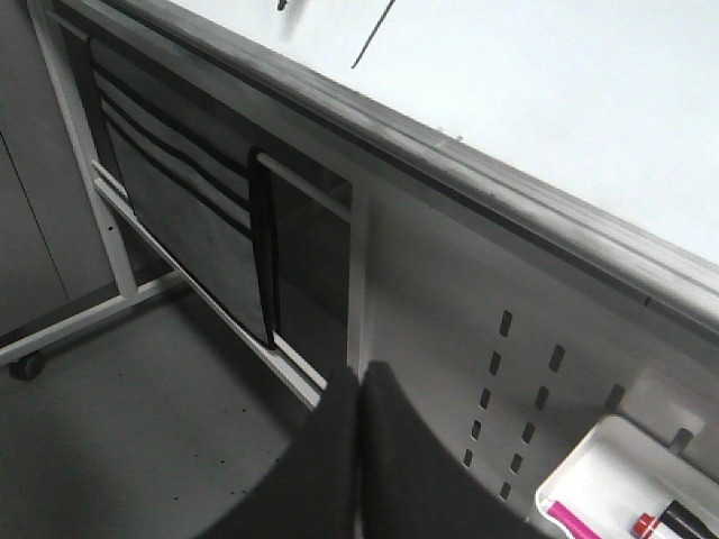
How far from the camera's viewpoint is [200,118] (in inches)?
22.77

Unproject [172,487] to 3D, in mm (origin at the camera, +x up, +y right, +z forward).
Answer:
(-433, -360, 1043)

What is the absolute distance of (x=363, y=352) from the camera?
1.900 ft

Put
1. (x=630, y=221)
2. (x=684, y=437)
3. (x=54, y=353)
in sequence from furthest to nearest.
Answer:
(x=54, y=353), (x=684, y=437), (x=630, y=221)

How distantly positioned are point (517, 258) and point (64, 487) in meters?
1.060

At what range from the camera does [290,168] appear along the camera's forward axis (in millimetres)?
521

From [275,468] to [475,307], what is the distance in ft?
1.129

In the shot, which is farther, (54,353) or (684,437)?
(54,353)

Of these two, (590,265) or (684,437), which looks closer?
(590,265)

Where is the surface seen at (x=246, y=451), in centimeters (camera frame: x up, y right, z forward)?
(-38.2, -23.1, 108.9)

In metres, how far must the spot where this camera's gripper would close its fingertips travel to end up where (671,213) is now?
0.186

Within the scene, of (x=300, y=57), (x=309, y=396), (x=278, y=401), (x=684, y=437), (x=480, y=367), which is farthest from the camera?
(x=278, y=401)

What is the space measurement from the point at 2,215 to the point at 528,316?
3.388ft

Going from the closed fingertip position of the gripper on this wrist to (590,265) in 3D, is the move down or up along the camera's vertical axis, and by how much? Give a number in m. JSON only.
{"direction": "up", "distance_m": 0.028}

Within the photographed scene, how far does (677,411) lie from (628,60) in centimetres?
19.3

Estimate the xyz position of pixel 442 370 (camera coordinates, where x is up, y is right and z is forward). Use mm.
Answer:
(-99, 69, 484)

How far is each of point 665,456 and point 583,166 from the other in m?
0.188

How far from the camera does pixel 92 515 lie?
1.009 m

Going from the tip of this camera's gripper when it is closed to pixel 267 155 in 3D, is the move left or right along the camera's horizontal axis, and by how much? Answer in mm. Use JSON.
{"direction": "left", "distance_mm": 92}

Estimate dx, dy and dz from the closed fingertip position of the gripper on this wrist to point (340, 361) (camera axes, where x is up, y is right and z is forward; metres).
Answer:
(-0.089, -0.028, 0.525)

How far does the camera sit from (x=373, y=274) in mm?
505

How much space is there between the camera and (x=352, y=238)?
475 millimetres

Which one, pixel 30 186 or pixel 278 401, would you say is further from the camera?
pixel 278 401

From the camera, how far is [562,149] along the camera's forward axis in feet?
0.876

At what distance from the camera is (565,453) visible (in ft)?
1.304

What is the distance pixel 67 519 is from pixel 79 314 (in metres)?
0.439

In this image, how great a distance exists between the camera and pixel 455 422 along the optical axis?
49.9 cm
